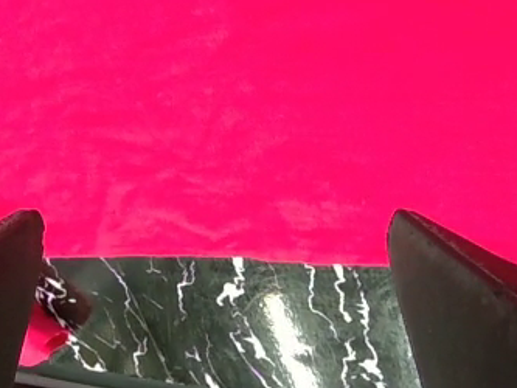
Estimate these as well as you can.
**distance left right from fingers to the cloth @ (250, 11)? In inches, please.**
Right 0.6 inches

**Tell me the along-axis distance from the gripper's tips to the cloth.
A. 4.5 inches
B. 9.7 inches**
A.

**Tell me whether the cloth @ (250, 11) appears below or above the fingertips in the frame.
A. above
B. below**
A.

